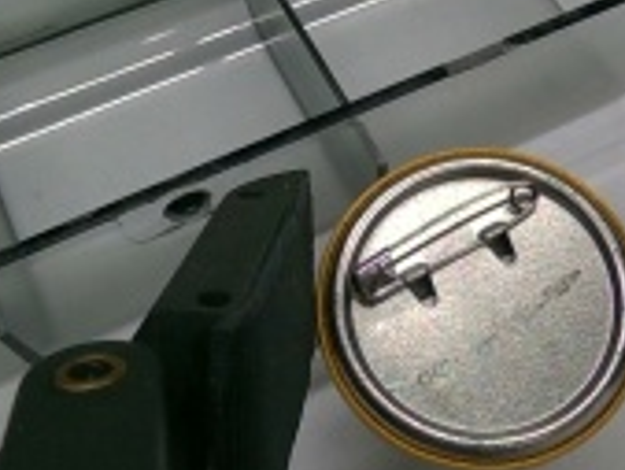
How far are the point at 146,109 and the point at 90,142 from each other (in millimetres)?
12

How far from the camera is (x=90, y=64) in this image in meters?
0.161

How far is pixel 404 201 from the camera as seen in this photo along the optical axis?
0.100 metres

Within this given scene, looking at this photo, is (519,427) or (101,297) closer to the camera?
(519,427)

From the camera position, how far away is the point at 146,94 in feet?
0.518

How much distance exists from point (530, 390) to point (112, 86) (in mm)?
103

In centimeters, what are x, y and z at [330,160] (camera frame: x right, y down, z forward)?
(0.3, -1.0, 10.4)

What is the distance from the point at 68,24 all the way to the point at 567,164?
99 mm

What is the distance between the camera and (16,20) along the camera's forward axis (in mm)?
153

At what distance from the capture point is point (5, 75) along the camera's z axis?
16.0cm

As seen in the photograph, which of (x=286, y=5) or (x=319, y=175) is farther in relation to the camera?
(x=286, y=5)

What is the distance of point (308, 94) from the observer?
0.144 m

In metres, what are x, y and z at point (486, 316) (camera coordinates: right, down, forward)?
(0.021, 0.010, 0.096)

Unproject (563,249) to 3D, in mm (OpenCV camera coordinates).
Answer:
(32, 2, 97)

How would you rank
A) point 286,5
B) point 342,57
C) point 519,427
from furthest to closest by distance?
point 342,57 > point 286,5 > point 519,427

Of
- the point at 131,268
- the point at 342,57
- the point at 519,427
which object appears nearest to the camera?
the point at 519,427

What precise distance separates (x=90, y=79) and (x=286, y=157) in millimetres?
74

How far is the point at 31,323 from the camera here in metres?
0.116

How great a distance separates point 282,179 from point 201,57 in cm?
6.9

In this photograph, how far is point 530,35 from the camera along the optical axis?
0.109 metres

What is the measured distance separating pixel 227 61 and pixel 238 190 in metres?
0.065

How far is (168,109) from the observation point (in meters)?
0.156

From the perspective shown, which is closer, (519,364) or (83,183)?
(519,364)
